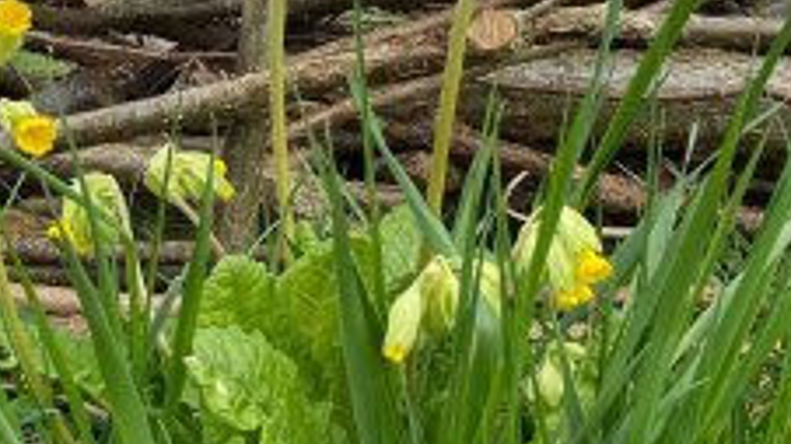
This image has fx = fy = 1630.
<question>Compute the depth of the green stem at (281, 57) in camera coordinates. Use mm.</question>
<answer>Roughly 445 mm.</answer>
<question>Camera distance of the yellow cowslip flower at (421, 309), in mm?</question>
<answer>347 mm, roughly.</answer>
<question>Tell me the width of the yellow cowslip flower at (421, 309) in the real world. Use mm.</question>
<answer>13 mm</answer>
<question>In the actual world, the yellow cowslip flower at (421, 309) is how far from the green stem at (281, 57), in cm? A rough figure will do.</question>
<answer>Just about 12 cm.</answer>
